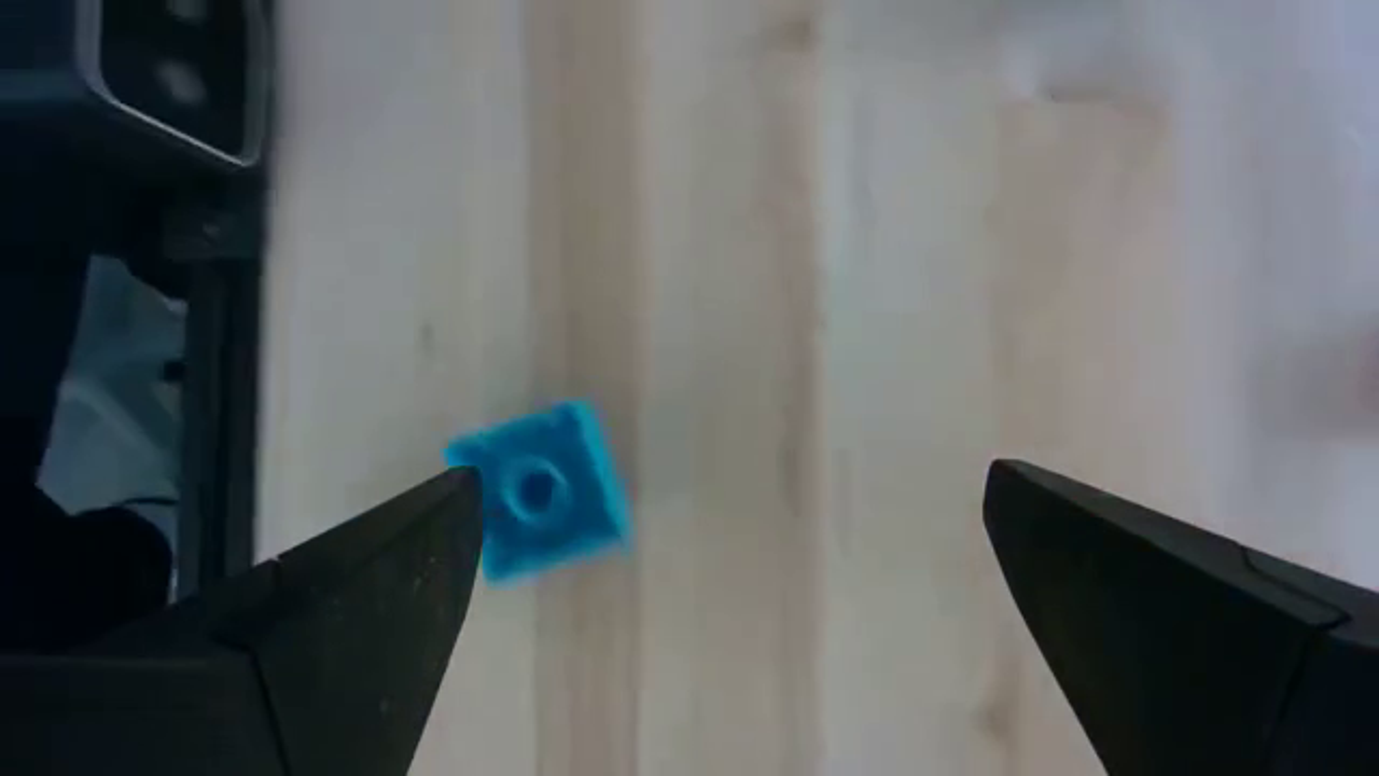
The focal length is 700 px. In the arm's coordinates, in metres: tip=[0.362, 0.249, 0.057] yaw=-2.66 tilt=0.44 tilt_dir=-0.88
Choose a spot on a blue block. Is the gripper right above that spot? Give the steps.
Blue block: at (556, 516)
Where the gripper would land: (755, 480)
Gap right in the image ≈ -0.042 m
Gap up in the image ≈ -0.006 m
Image right, in the arm's axes = (cos(yaw), sin(yaw)) = (cos(-2.66), sin(-2.66)) = (-0.886, -0.463)
Image up, in the arm's axes = (-sin(yaw), cos(yaw)) = (0.463, -0.886)
Move = gap right * image right + gap up * image up = -0.042 * (-0.886, -0.463) + (-0.006) * (0.463, -0.886) = (0.034, 0.025) m
Goal = tip + move = (0.362, 0.249) + (0.034, 0.025) = (0.396, 0.274) m
Length of the move = sqrt(0.034^2 + 0.025^2) = 0.042 m
Lined up (within 0.02 m)? 0.042 >= 0.02, so no
